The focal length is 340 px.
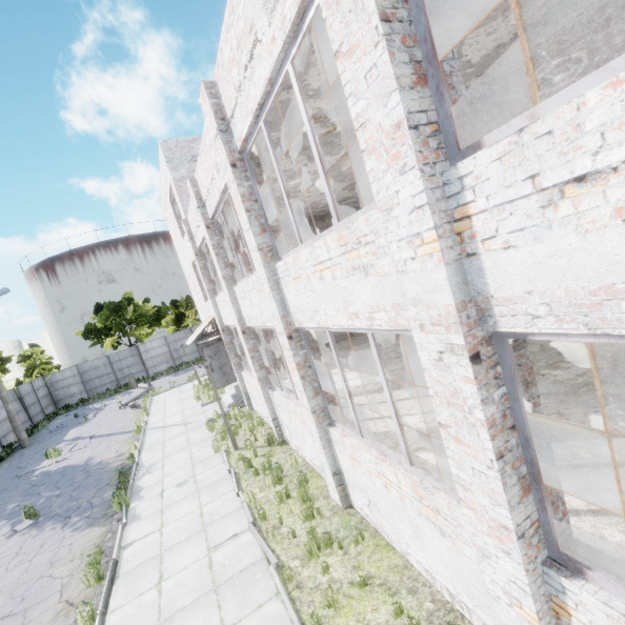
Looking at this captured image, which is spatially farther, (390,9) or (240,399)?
(240,399)

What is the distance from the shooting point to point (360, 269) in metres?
4.03

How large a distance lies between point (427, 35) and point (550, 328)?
228cm

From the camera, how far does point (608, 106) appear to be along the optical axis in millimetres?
1658

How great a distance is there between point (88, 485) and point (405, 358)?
12.9 m

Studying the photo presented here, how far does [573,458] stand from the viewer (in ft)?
16.3

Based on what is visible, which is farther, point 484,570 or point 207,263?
point 207,263

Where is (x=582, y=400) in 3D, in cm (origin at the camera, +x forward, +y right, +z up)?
(632, 512, -167)

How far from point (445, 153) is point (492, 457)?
2.51 meters

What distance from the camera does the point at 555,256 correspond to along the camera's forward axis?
208cm

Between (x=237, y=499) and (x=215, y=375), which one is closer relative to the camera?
(x=237, y=499)

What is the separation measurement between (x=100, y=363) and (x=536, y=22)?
40494mm

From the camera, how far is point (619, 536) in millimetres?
3667

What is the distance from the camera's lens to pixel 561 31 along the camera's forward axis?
637cm

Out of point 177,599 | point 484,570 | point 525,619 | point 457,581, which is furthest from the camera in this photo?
point 177,599

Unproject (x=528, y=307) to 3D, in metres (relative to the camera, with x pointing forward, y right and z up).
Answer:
(2.33, 1.50, 0.03)

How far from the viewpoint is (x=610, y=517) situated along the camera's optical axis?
391cm

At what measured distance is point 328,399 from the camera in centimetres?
715

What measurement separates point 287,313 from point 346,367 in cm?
691

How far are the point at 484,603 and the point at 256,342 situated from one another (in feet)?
27.8

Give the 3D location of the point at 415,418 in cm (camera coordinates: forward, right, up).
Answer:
(762, 234, -242)

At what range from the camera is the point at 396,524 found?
5479 mm

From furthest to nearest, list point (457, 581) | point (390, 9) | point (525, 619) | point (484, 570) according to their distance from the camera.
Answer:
point (457, 581) > point (484, 570) > point (525, 619) > point (390, 9)
